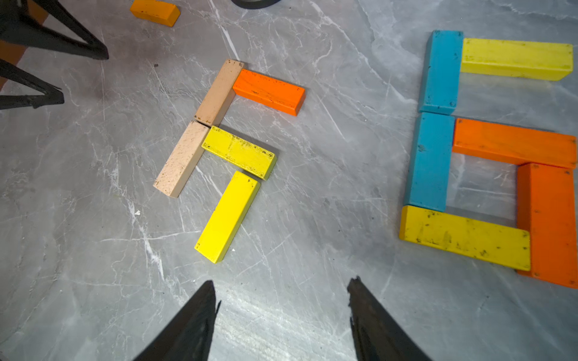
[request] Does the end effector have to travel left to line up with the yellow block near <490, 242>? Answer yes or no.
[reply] no
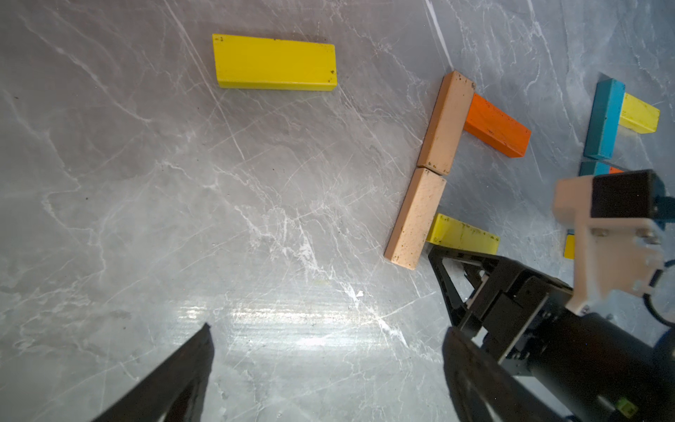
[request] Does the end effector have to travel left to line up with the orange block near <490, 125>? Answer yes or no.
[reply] no
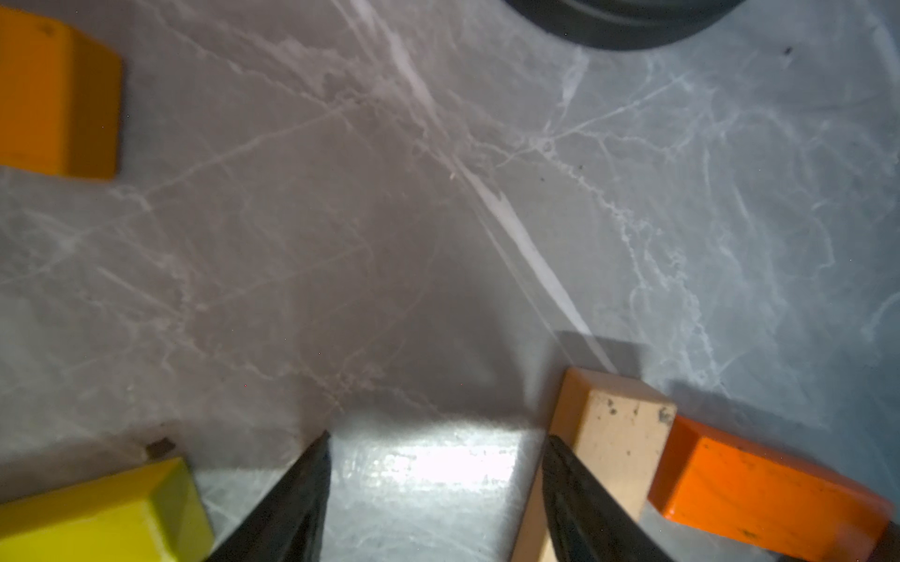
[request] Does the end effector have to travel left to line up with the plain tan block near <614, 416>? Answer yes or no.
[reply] no
